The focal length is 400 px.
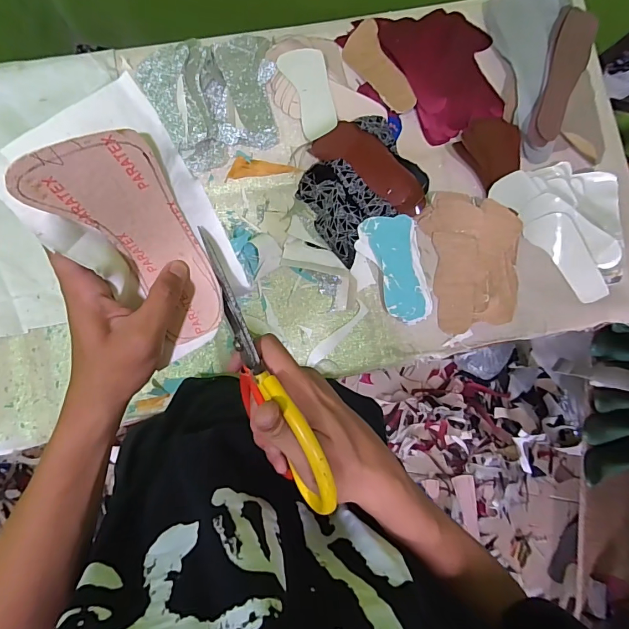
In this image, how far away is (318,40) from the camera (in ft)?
2.185

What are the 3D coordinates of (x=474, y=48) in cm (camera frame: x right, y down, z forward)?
(27.6, -46.7, 70.4)

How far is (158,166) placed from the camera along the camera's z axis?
0.753 ft

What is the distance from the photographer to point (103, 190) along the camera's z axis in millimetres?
218

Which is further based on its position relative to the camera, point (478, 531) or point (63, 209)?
point (478, 531)

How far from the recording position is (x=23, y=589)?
26.1cm

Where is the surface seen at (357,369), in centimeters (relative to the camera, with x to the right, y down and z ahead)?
(6.7, 8.6, 67.7)

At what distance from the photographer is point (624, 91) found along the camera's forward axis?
1.225m

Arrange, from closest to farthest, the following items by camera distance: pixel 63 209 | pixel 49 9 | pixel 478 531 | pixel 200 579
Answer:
pixel 63 209 < pixel 200 579 < pixel 49 9 < pixel 478 531

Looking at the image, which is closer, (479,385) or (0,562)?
(0,562)

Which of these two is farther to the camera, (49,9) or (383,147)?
(49,9)

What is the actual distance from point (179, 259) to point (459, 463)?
1.464 metres

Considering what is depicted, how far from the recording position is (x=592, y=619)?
127.8 cm

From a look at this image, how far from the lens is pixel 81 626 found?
0.223m

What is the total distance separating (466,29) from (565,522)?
63.00 inches

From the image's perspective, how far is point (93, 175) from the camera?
0.209 meters

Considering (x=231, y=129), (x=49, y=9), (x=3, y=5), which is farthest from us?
(x=49, y=9)

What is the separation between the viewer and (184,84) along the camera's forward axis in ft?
1.981

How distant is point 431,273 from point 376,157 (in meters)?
0.213

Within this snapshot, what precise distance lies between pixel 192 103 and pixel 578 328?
0.751 m

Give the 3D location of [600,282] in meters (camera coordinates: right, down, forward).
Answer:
(0.469, -0.058, 0.722)

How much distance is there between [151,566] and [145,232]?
0.226 meters

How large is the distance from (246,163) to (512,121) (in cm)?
46.2
